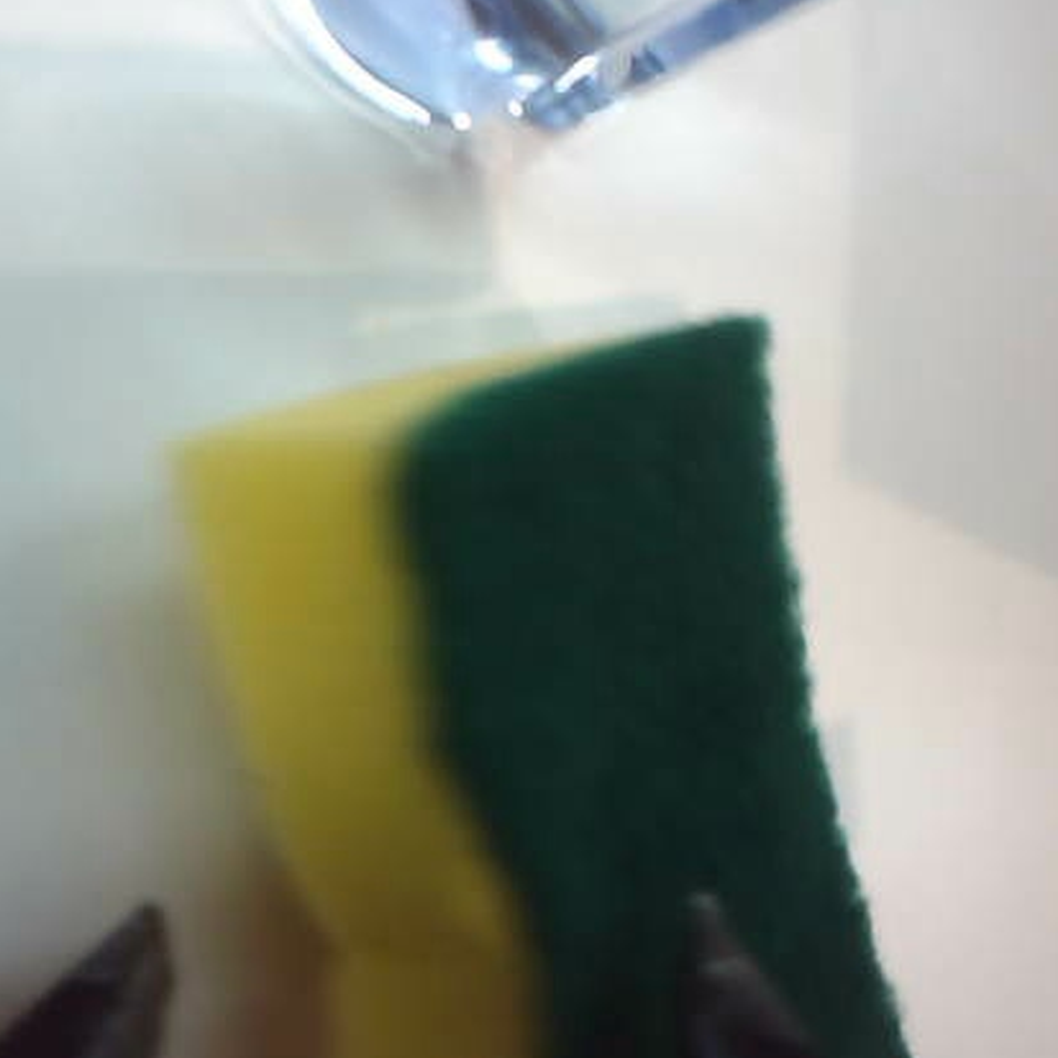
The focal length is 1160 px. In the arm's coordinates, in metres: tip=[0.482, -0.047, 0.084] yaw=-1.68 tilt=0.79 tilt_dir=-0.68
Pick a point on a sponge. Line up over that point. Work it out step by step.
Sponge: at (541, 716)
Spot straight below the gripper: (278, 862)
Error right in the picture ~ 0.023 m
Error up in the picture ~ 0.018 m
Picture right, in the arm's axes = (cos(yaw), sin(yaw)) = (cos(-1.68), sin(-1.68)) = (-0.109, -0.994)
Picture up, in the arm's axes = (-sin(yaw), cos(yaw)) = (0.994, -0.109)
Move = error right * picture right + error up * picture up = 0.023 * (-0.109, -0.994) + 0.018 * (0.994, -0.109) = (0.015, -0.025) m
New position = tip + move = (0.482, -0.047) + (0.015, -0.025) = (0.497, -0.072) m
Length of the move = sqrt(0.015**2 + (-0.025)**2) = 0.029 m
Lined up before moving (within 0.02 m)? 0.029 >= 0.02, so no
